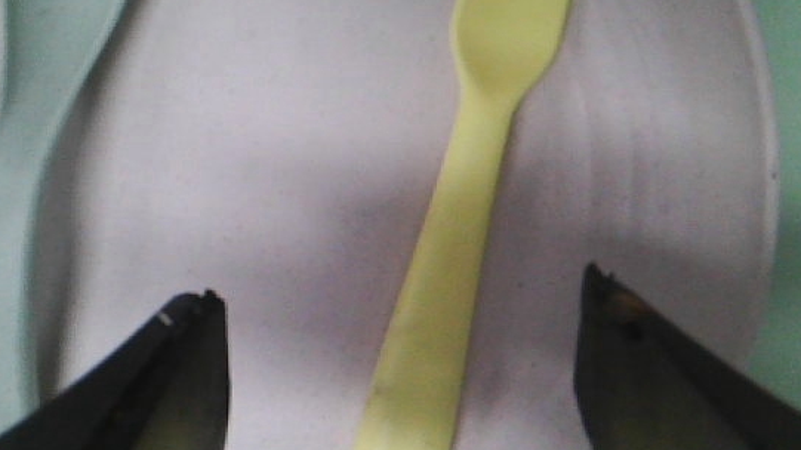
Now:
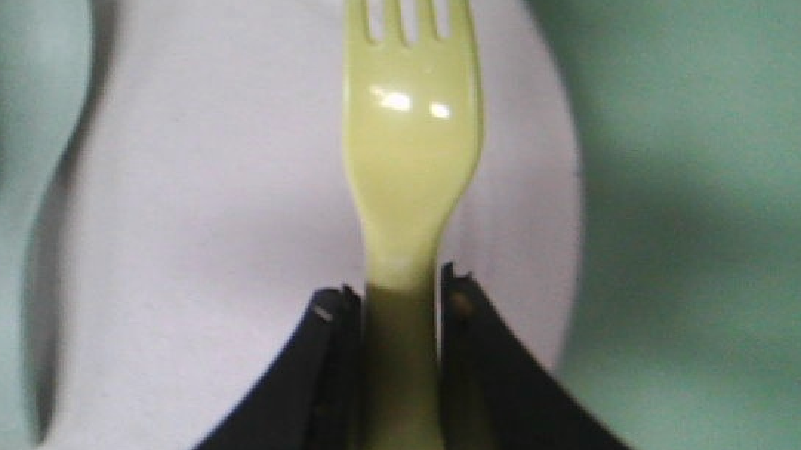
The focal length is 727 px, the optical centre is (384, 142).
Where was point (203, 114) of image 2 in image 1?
[277, 35]
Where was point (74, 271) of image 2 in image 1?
[96, 215]
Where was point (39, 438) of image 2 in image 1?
hidden
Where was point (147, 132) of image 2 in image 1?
[203, 50]
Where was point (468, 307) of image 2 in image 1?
on the gripper
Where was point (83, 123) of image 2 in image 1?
[122, 29]
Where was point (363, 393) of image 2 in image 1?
on the gripper
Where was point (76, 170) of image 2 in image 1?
[108, 88]
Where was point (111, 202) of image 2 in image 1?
[151, 133]
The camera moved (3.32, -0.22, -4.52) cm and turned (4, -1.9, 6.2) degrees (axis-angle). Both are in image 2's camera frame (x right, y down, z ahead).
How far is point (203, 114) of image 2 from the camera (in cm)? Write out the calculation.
In image 1: (277, 35)
Lens distortion: small
Corrected for the turn = (277, 35) rotated by (-4, 1.9, -6.2) degrees = (294, 97)
Disparity in x = 294 - 203 = 91 px
Pixels from centre = 294 - 384 = -90 px
Depth = (focal length * move right - pixels from centre * move ahead) / disparity = (727 * 3.32 - (-90) * (-4.52)) / 91 = (2413.64 - 406.8) / 91 = 2006.84 / 91 = 22.1 cm
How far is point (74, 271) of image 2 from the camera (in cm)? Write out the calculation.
In image 1: (96, 215)
Lens distortion: small
Corrected for the turn = (96, 215) rotated by (-4, 1.9, -6.2) degrees = (133, 295)
Disparity in x = 133 - 74 = 59 px
Pixels from centre = 133 - 384 = -251 px
Depth = (focal length * move right - pixels from centre * move ahead) / disparity = (727 * 3.32 - (-251) * (-4.52)) / 59 = (2413.64 - 1134.52) / 59 = 1279.12 / 59 = 21.7 cm
